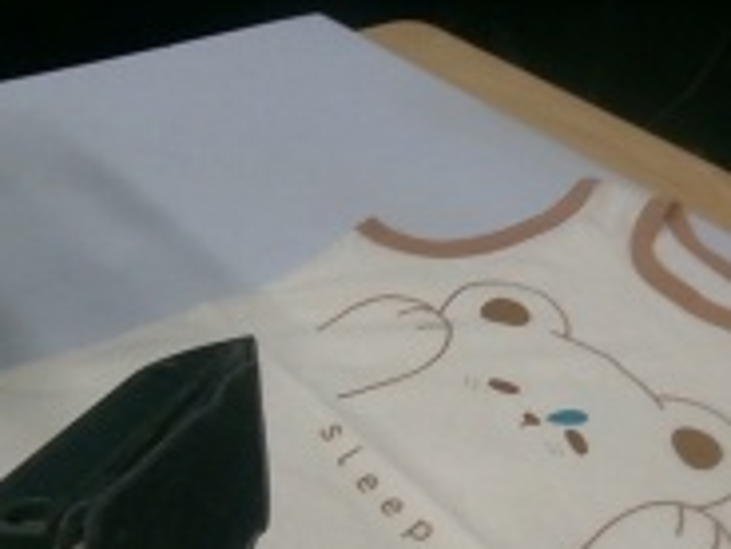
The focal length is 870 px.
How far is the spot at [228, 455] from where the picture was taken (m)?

0.09 metres

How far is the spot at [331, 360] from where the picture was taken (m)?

0.37 metres

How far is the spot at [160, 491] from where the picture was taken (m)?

0.07 metres

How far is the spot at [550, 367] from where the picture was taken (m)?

0.37 metres

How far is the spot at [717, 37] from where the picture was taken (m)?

1.65 metres

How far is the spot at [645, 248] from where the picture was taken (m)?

0.44 metres

